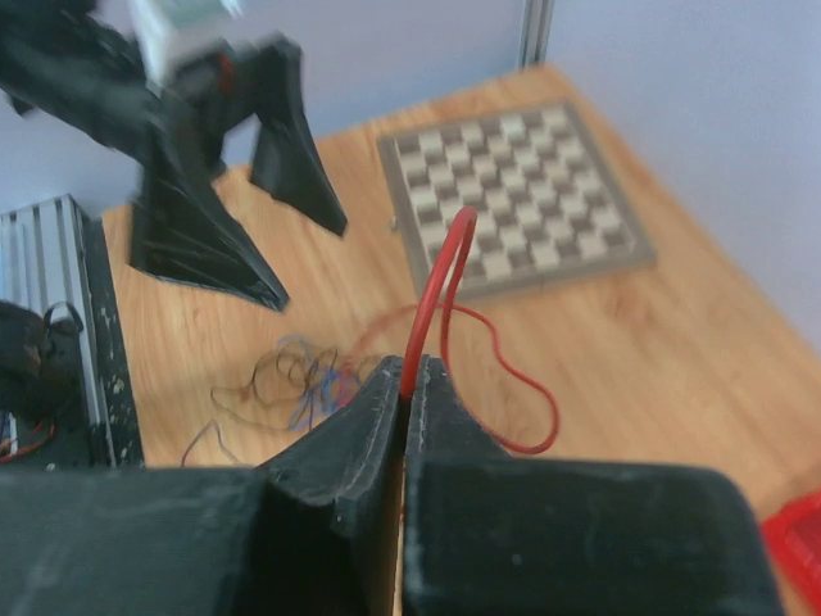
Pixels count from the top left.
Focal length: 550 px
Question: Is the checkerboard near (513,163)'s width under 14 centimetres?
A. Yes
B. No
Answer: B

Question: The checkerboard near (513,163) — depth?
A. 241.0 centimetres
B. 72.6 centimetres
C. 39.9 centimetres
D. 132.3 centimetres
Answer: B

